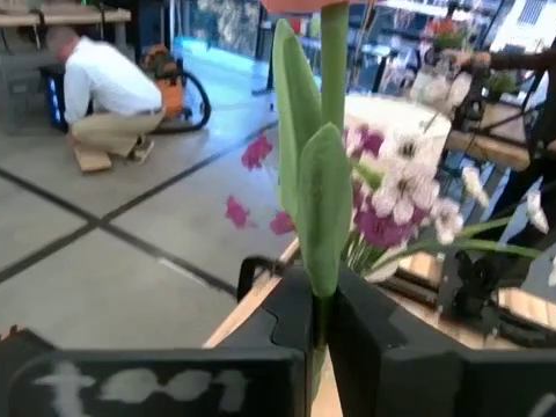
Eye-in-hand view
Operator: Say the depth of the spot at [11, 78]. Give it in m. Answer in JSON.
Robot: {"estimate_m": 2.94}
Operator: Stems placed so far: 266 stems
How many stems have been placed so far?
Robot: 266 stems
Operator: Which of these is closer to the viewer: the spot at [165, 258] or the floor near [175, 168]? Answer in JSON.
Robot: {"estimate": "spot at [165, 258]"}
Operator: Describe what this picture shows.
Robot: A gripper holds a green flower stem with long leaves in front of a bunch of white, pink and purple flowers, while a person in a white shirt crouches on the grey floor of a workshop-like room behind.
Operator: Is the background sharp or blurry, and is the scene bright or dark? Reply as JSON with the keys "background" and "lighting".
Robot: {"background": "blurry", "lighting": "bright"}
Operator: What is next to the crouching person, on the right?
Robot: An orange and black machine with a hose
